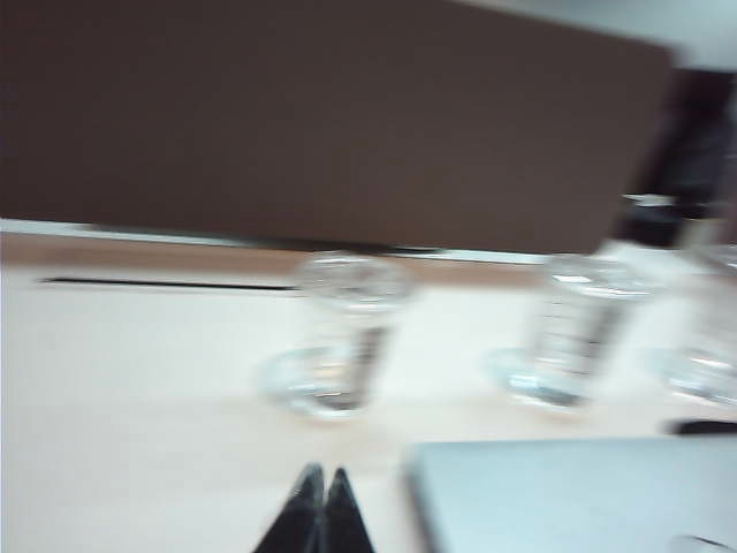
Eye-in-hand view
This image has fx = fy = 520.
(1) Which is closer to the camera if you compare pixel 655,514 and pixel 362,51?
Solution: pixel 655,514
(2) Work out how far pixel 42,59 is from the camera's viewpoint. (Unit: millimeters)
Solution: roughly 567 mm
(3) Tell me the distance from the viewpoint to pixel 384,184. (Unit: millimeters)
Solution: roughly 731 mm
